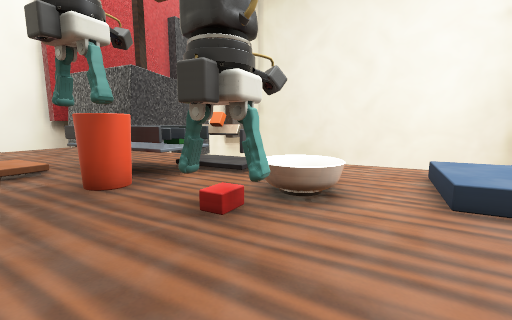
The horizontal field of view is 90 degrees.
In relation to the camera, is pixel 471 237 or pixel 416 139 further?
pixel 416 139

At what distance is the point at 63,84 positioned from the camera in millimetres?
343

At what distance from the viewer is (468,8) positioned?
1889 millimetres

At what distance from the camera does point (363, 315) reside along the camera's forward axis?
11.8 centimetres

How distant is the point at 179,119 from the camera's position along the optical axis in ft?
3.428

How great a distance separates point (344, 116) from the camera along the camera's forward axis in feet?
7.804

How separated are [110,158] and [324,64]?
2402mm

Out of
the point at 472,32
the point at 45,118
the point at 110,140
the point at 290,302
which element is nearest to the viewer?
the point at 290,302

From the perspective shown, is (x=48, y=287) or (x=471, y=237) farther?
(x=471, y=237)

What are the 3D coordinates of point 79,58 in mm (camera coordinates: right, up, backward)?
(-776, 446, -1126)

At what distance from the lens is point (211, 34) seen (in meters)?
0.221

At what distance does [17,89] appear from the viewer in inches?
38.48

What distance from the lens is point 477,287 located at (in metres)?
0.138

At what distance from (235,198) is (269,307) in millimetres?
146

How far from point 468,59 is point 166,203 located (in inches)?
98.13

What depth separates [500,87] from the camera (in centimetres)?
186.3

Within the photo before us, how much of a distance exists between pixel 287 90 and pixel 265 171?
8.142 ft

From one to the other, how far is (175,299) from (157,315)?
1.2cm

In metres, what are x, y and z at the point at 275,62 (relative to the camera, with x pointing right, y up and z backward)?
(0.199, 0.996, -2.619)

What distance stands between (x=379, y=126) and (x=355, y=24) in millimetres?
917

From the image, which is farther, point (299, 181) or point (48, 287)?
point (299, 181)

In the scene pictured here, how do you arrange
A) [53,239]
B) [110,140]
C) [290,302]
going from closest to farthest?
[290,302] < [53,239] < [110,140]

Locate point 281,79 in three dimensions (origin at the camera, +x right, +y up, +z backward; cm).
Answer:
(3.1, 9.7, -30.8)
